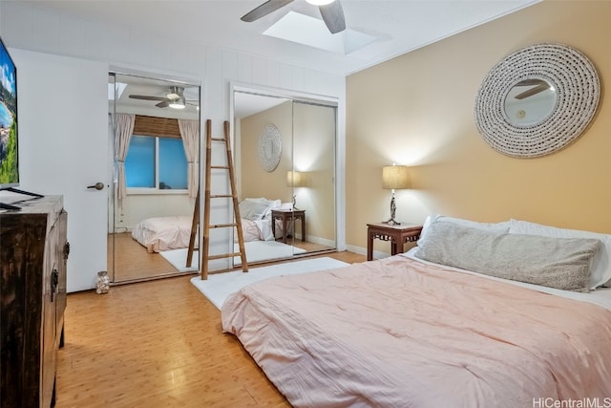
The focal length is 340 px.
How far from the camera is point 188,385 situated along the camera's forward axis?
1703 millimetres

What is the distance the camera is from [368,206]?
4465 mm

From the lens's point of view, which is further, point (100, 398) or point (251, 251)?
point (251, 251)

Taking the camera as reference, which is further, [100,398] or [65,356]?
[65,356]

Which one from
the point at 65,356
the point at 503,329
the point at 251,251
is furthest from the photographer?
the point at 251,251

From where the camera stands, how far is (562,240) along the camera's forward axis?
220 centimetres

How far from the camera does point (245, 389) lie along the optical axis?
66.0 inches

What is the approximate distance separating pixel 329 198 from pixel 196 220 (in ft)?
6.40

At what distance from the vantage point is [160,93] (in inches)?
140

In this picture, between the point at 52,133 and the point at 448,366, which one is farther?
the point at 52,133

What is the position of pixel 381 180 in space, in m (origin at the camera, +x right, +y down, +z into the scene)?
(0.95, -0.30, 4.27)

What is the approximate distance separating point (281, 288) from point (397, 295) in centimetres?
68

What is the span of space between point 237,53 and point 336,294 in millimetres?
3103

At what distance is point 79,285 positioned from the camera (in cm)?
305

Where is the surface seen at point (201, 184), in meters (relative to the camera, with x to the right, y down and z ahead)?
(-1.14, -0.21, 3.75)

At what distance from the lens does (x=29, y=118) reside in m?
2.76

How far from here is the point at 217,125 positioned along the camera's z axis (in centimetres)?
379

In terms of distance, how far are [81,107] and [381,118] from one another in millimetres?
3178

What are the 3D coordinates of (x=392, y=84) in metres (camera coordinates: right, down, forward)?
(1.04, -1.42, 4.05)

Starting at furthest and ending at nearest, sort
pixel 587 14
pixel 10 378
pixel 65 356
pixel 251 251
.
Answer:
1. pixel 251 251
2. pixel 587 14
3. pixel 65 356
4. pixel 10 378

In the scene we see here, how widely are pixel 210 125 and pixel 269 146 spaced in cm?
115

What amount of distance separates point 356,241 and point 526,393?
11.9 ft

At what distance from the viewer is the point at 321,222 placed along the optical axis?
193 inches
